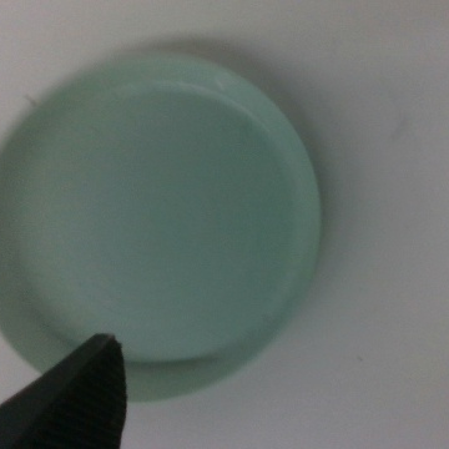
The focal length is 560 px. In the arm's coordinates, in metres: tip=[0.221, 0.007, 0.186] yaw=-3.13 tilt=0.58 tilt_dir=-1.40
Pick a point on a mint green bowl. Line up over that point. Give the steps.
Mint green bowl: at (149, 235)
Where the gripper would land: (307, 365)
Offset right in the picture ≈ -0.085 m
Offset up in the picture ≈ 0.069 m
Picture right, in the arm's axes = (cos(yaw), sin(yaw)) = (cos(-3.13), sin(-3.13)) = (-1.000, -0.012)
Picture up, in the arm's axes = (-sin(yaw), cos(yaw)) = (0.012, -1.000)
Move = offset right × picture right + offset up × picture up = -0.085 × (-1.000, -0.012) + 0.069 × (0.012, -1.000) = (0.086, -0.068) m
New position = tip + move = (0.221, 0.007) + (0.086, -0.068) = (0.307, -0.061) m
Length of the move = √(0.086² + (-0.068)²) = 0.110 m
Already lined up (within 0.02 m)? 0.110 ≥ 0.02, so no
